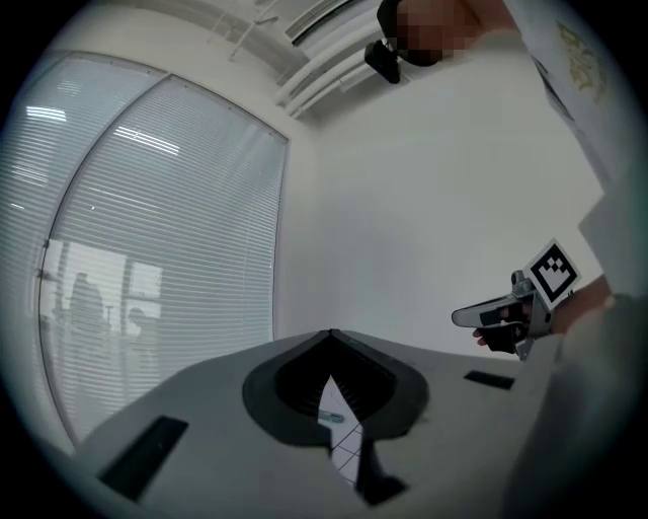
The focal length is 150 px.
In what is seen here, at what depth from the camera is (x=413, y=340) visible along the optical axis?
56.8cm

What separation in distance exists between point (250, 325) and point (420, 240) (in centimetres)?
90.0

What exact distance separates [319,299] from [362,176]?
2.714 ft

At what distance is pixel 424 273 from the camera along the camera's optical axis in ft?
1.98

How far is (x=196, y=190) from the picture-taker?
21.88 inches

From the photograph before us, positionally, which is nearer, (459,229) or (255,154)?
(459,229)

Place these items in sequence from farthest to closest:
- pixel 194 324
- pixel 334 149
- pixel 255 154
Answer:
pixel 334 149
pixel 255 154
pixel 194 324

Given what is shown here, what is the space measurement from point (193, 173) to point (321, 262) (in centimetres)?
86.1

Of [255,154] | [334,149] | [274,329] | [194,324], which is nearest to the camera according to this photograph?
[194,324]

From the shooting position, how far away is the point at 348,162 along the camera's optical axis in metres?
0.99

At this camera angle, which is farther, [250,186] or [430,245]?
[250,186]

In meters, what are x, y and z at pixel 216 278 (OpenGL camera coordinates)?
(-0.482, -0.089, -0.591)

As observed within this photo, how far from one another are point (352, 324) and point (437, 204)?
0.73 m

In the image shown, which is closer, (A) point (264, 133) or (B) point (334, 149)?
(A) point (264, 133)

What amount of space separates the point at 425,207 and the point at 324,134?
126.3 centimetres

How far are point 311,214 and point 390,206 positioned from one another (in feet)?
1.84

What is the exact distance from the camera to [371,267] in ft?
2.52

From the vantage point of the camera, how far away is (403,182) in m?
0.72

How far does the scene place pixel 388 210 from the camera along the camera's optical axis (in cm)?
75.9

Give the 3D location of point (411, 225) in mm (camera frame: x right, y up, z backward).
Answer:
(416, 157, -672)

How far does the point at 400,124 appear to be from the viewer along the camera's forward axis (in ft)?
2.53

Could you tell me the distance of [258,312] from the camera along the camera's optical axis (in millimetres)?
710

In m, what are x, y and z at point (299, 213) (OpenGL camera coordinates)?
(-0.176, 0.304, -1.005)
